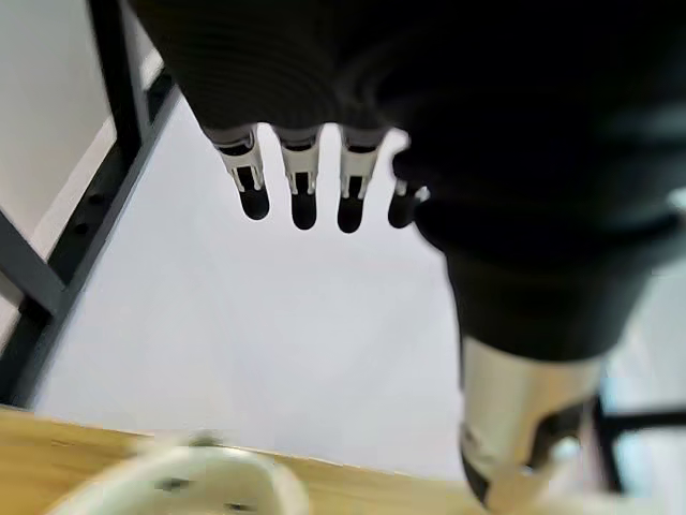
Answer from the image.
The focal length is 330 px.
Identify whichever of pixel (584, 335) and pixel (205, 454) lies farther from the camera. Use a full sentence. Between pixel (205, 454) and pixel (584, 335), the one that lies farther from the camera is pixel (205, 454).
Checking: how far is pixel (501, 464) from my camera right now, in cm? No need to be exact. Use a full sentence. Judging by eye, pixel (501, 464) is 10 centimetres from the camera.
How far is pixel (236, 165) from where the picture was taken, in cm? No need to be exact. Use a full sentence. Pixel (236, 165) is at a depth of 13 centimetres.
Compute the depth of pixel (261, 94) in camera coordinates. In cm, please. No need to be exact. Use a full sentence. Looking through the camera, pixel (261, 94) is about 7 centimetres away.
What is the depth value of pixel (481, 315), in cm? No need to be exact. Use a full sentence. From the lens, pixel (481, 315) is about 7 centimetres away.
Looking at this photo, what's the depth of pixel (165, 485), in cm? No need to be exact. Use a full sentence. From where the picture was taken, pixel (165, 485) is about 12 centimetres away.
